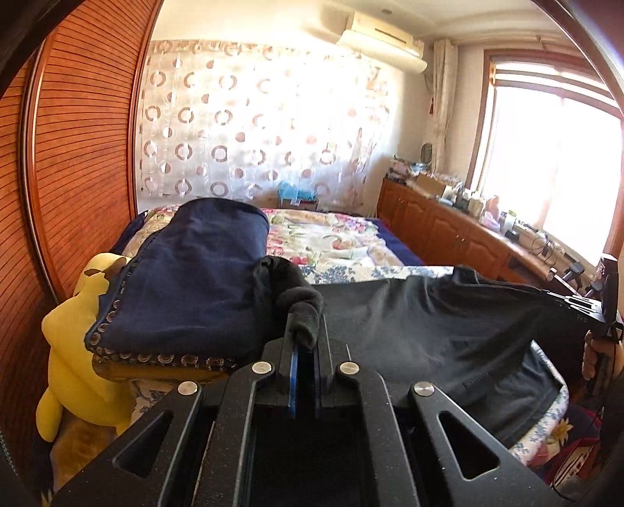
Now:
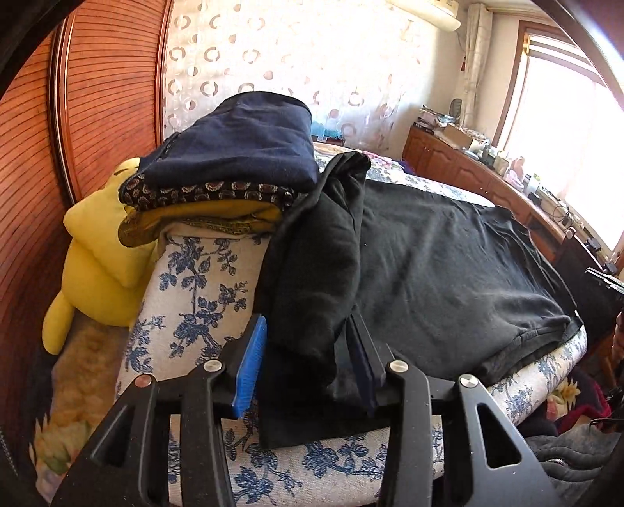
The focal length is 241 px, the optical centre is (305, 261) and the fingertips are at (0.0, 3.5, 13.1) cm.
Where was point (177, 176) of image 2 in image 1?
[131, 346]
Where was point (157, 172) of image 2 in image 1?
[113, 341]
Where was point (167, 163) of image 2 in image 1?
[120, 330]
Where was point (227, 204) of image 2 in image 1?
[181, 372]
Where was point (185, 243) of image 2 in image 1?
[152, 397]
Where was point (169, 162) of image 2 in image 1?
[122, 329]
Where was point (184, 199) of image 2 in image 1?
[143, 365]
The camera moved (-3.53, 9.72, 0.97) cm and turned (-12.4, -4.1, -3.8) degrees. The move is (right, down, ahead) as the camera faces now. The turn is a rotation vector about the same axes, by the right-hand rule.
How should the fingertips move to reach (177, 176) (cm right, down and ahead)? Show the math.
In image 1: (131, 346)
Lens distortion: too large to triangulate
Depth: about 17.0 cm
Right of the camera: about -10.6 cm
Down from the camera: about -7.0 cm
Offset = (right, down, depth) - fingertips = (-10.6, -7.0, 17.0) - (0.0, 3.5, 13.1) = (-10.6, -10.5, 3.9) cm
If I closed now, would that point be between the fingertips? no
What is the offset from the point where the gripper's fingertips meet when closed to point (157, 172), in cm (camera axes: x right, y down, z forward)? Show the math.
In image 1: (113, 341)
Lens distortion: too large to triangulate
Depth: about 16.6 cm
Right of the camera: about -12.6 cm
Down from the camera: about -7.5 cm
Offset = (right, down, depth) - fingertips = (-12.6, -7.5, 16.6) - (0.0, 3.5, 13.1) = (-12.6, -11.0, 3.5) cm
If I closed now, would that point be between the fingertips? no
